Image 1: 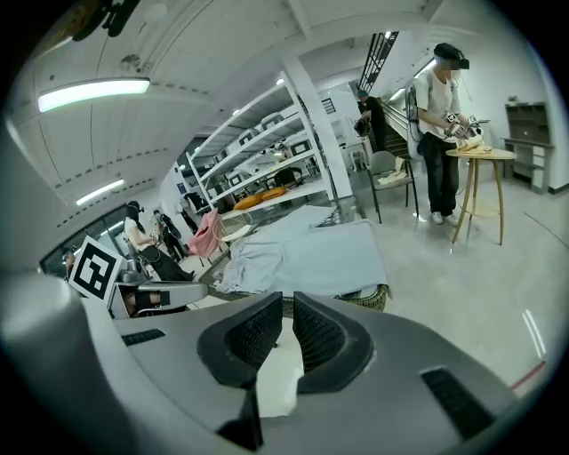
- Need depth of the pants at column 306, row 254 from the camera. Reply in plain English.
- It's about 1.2 ft away.
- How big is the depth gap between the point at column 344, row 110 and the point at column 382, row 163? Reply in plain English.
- The gap is 5.2 ft.
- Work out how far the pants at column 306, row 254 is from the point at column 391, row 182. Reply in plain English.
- They're about 4.9 ft apart.
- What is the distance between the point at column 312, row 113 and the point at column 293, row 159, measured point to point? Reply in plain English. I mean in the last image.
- About 2.5 ft apart.
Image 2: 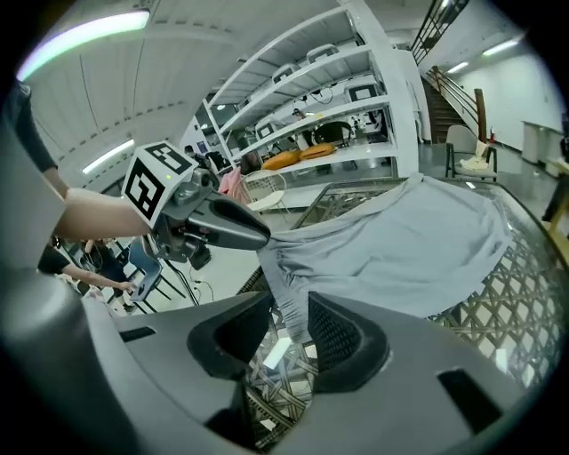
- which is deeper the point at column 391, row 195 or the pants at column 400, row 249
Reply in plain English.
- Farther: the point at column 391, row 195
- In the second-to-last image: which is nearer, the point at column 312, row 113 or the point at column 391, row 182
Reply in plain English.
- The point at column 391, row 182, I think.
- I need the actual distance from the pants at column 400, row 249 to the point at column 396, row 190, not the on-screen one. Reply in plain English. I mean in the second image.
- About 0.7 ft.
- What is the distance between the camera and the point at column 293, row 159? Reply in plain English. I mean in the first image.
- I'd say 4.7 ft.
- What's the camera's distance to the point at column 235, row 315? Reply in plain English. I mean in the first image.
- It's 0.2 ft away.
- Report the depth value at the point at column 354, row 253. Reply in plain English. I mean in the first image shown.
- It's about 1.0 ft away.
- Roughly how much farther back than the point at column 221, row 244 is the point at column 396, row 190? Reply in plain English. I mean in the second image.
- 0.4 ft more distance.
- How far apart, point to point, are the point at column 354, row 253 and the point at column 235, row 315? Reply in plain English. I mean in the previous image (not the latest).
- Somewhere around 1.0 ft.
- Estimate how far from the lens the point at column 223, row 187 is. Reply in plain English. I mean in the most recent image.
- Depth: 6.6 ft.
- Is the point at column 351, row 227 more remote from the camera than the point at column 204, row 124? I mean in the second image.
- no
